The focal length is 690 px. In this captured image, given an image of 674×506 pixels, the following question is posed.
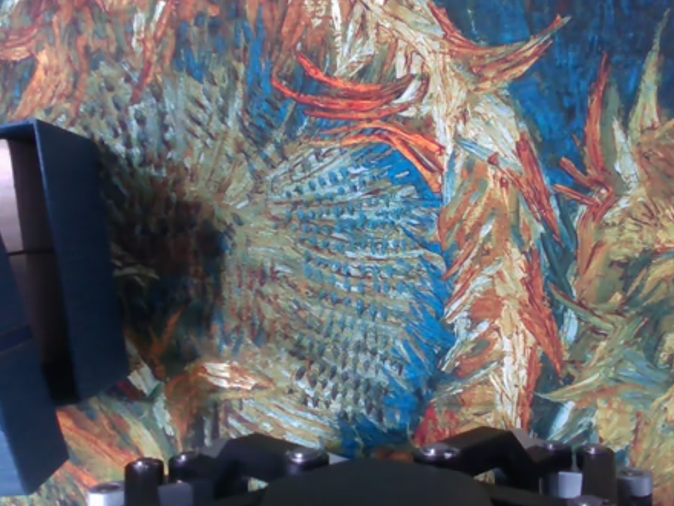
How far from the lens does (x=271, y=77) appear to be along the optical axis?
0.427m

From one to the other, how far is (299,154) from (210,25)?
0.312 ft

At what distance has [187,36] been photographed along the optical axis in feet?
1.410

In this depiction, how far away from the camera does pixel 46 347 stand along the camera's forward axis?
371mm

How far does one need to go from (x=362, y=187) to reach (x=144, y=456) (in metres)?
0.210

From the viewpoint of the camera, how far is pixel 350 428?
0.427 metres

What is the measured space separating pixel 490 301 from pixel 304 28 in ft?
0.667

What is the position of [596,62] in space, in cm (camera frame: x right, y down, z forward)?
(15.9, -11.7, 41.6)

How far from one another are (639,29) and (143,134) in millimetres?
311

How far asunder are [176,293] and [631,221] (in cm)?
28.3

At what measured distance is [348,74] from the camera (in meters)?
0.425

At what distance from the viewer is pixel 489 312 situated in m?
0.423

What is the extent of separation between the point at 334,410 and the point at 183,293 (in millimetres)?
117

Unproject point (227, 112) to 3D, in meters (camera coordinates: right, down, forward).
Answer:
(-0.067, -0.086, 0.429)

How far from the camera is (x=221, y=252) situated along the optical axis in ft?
1.412

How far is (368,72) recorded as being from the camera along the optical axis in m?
0.424

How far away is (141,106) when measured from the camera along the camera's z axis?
1.417 feet

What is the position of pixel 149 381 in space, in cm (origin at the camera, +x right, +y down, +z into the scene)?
(-11.4, 7.8, 43.3)
